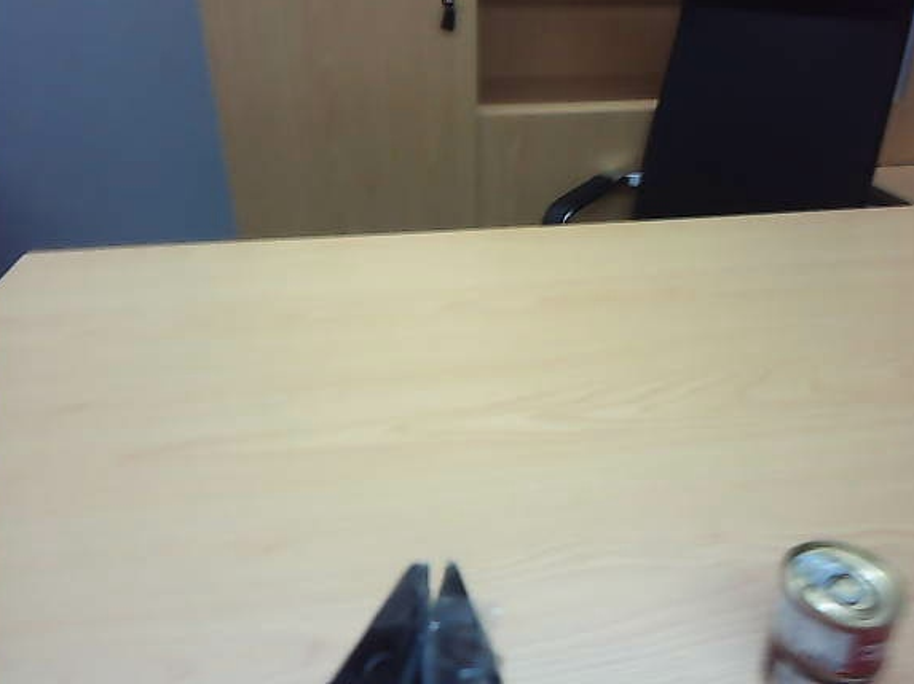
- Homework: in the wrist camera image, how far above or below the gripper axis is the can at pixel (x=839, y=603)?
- 8.5 inches down
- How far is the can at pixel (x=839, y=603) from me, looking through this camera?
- 13.7 inches
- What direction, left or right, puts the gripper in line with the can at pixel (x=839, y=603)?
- Right
